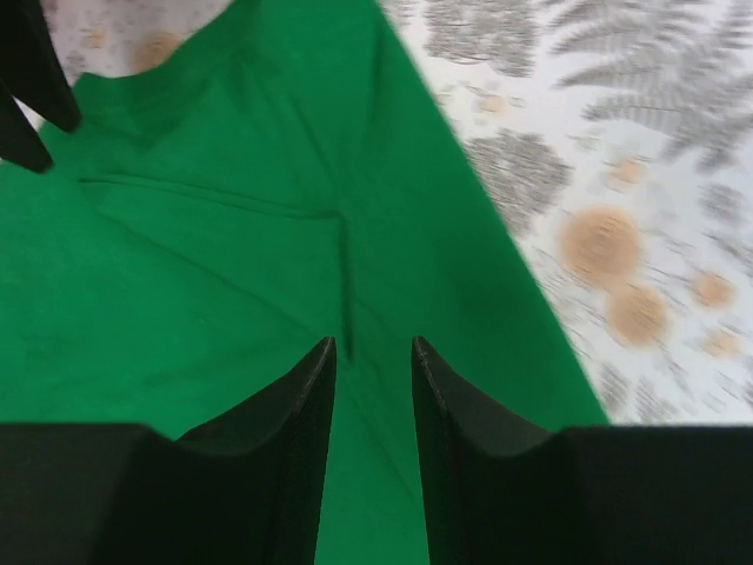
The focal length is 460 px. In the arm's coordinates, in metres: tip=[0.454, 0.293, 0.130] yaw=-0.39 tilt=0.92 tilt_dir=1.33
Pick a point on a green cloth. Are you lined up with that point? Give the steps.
Green cloth: at (212, 259)
Spot straight below the gripper: (413, 328)
Gap right in the picture ≈ -0.123 m
Gap up in the picture ≈ 0.040 m
Picture right, in the arm's axes = (cos(yaw), sin(yaw)) = (cos(-0.39), sin(-0.39)) = (0.925, -0.380)
Picture up, in the arm's axes = (-sin(yaw), cos(yaw)) = (0.380, 0.925)
Move = gap right × picture right + gap up × picture up = -0.123 × (0.925, -0.380) + 0.040 × (0.380, 0.925) = (-0.099, 0.084) m
Target = tip + move = (0.454, 0.293) + (-0.099, 0.084) = (0.355, 0.377) m
Length of the move = √((-0.099)² + 0.084²) = 0.130 m
Lined up (within 0.02 m)? 0.130 ≥ 0.02, so no
